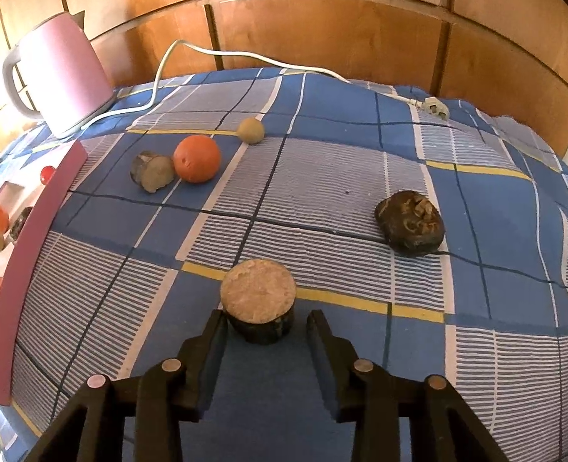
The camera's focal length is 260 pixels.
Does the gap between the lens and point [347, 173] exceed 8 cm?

yes

